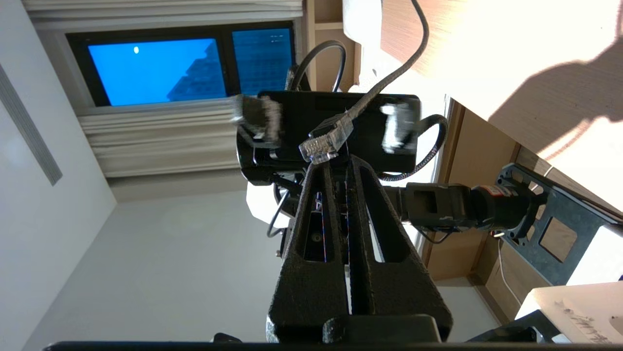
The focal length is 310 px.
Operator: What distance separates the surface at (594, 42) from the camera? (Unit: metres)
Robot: Around 0.37 m.
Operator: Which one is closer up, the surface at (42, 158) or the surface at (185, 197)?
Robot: The surface at (42, 158).
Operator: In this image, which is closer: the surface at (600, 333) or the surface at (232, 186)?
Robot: The surface at (600, 333).
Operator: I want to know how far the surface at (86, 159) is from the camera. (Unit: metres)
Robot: Around 2.34 m.
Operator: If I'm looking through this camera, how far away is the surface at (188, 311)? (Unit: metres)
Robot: Around 1.79 m.
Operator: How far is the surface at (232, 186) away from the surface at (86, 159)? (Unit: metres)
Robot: Around 1.08 m.
